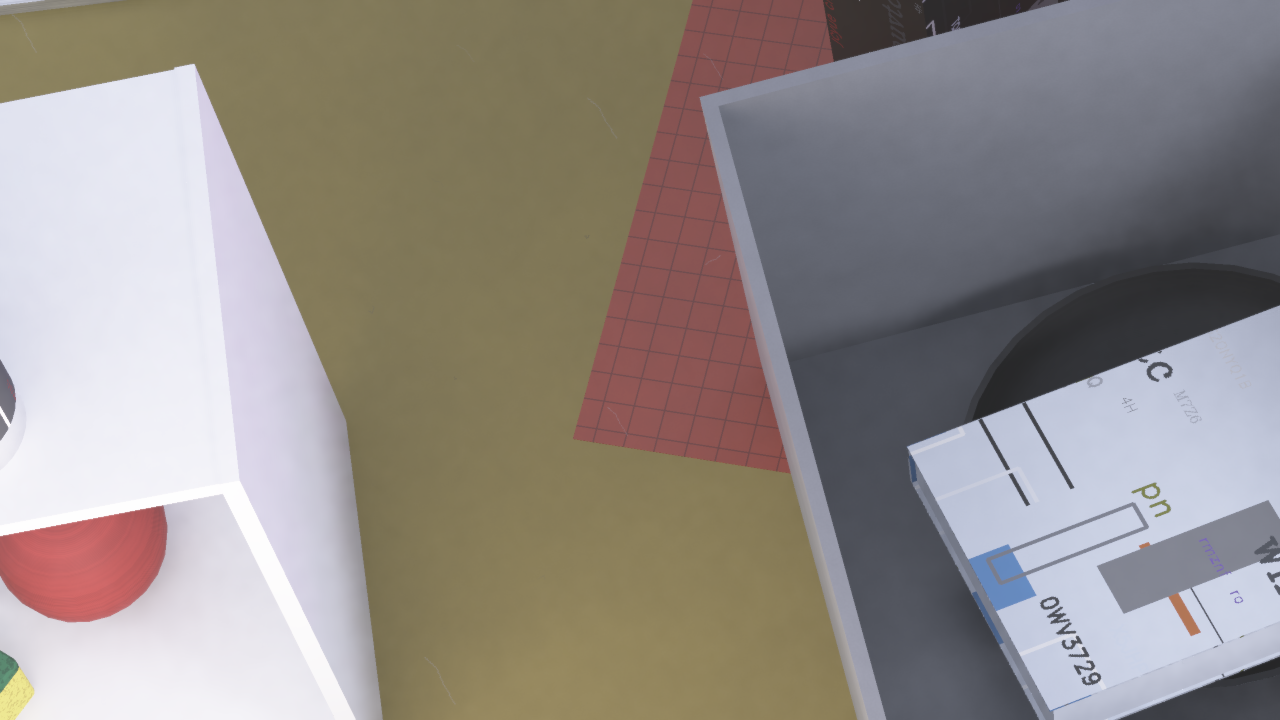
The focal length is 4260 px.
Guess how far pixel [1119, 50] is from the lens. Tell me briefly.
Answer: The distance between the lens and pixel [1119, 50] is 1.69 m.
distance from camera to pixel [1188, 579]? Tell me briefly.
Answer: The photo places pixel [1188, 579] at a depth of 1.67 m.
which is deeper pixel [285, 251] or pixel [108, 250]
Use a full sentence.
Answer: Ranking pixel [285, 251] and pixel [108, 250] by depth, the farther comes out as pixel [285, 251].
Could you estimate how far pixel [910, 624] is from the camera? Use a full sentence.
Answer: Relative to the camera, pixel [910, 624] sits at a depth of 1.78 m.
How far off is pixel [1065, 35] from whoever took this picture? Tell me briefly.
Answer: Pixel [1065, 35] sits 1.67 m from the camera.
what depth is pixel [1019, 339] at
Tell me briefly.
Answer: The camera is separated from pixel [1019, 339] by 1.79 m.
